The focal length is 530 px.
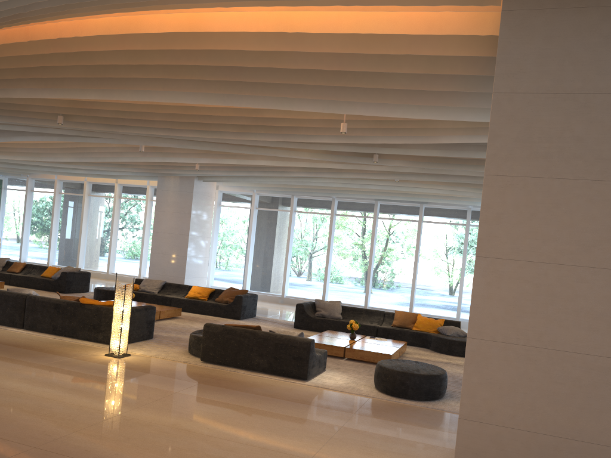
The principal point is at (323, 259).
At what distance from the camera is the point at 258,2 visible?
4730mm

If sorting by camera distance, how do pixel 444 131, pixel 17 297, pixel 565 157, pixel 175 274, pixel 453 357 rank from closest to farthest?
1. pixel 565 157
2. pixel 444 131
3. pixel 17 297
4. pixel 453 357
5. pixel 175 274

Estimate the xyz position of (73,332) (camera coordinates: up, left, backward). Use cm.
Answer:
(-116, 398, -839)

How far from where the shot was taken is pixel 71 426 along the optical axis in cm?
475

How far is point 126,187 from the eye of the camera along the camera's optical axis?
758 inches

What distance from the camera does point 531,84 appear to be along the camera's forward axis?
3941 mm

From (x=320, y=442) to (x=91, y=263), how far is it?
17.1 m

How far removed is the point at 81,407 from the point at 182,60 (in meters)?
3.90

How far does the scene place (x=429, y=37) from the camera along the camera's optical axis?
5232 mm

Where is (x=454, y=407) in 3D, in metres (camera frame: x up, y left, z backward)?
(-1.86, -1.64, -6.66)

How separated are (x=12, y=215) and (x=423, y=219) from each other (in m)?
16.1

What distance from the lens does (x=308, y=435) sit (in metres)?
5.14

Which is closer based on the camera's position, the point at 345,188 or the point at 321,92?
the point at 321,92

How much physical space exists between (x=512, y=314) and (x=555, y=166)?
1.14m

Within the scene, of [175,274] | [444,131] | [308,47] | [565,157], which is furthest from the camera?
[175,274]

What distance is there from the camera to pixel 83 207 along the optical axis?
64.1 ft

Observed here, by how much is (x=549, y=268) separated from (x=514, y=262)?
25cm

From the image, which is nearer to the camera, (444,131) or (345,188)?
(444,131)

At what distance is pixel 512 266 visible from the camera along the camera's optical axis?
3958 mm

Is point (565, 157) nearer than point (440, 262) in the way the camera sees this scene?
Yes

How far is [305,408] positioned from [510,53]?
416 centimetres

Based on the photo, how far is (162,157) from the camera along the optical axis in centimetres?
1215

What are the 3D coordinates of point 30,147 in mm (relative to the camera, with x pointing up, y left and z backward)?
(2967, 7765, -14018)
